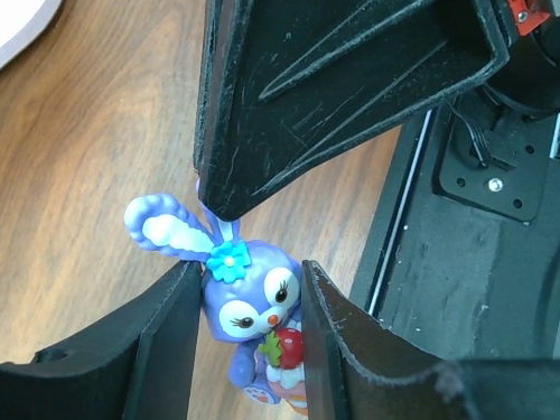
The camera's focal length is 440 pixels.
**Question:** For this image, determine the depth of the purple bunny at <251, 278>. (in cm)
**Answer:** Around 13.4 centimetres.

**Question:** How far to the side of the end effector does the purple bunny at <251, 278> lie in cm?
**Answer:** Right by 0.1 centimetres.

